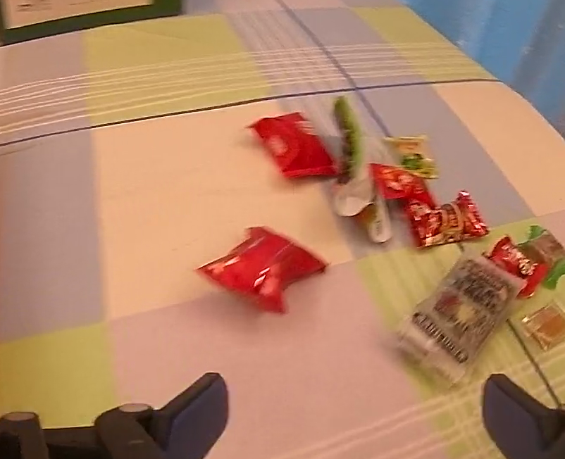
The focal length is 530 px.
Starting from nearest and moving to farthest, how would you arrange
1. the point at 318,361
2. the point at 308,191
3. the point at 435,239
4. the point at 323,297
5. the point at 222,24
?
the point at 318,361 < the point at 323,297 < the point at 435,239 < the point at 308,191 < the point at 222,24

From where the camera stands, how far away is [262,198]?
0.341m

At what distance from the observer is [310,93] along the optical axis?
1.410 feet

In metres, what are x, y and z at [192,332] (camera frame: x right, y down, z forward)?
(-0.047, 0.053, 0.268)

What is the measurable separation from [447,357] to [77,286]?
0.204 metres

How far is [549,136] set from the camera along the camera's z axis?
429 millimetres

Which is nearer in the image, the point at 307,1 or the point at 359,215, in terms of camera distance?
the point at 359,215

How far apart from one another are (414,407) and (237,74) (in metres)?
0.314

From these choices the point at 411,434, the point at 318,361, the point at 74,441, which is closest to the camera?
the point at 74,441

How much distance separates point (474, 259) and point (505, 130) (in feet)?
0.626

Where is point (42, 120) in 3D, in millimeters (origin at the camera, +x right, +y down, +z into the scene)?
(-191, -87, 380)

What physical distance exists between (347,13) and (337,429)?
46.7 cm

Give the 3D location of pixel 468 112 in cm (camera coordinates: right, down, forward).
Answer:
(16.2, -10.5, 43.6)

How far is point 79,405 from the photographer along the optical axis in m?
0.233

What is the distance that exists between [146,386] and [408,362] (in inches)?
5.32

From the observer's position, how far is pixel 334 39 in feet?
1.652

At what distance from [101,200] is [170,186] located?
0.047 meters

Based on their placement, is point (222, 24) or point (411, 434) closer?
point (411, 434)

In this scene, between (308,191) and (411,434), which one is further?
(308,191)

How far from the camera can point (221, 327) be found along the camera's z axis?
0.892ft

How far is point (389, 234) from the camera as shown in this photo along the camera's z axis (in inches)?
12.45

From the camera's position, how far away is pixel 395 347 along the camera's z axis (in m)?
0.271

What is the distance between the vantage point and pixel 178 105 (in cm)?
40.3
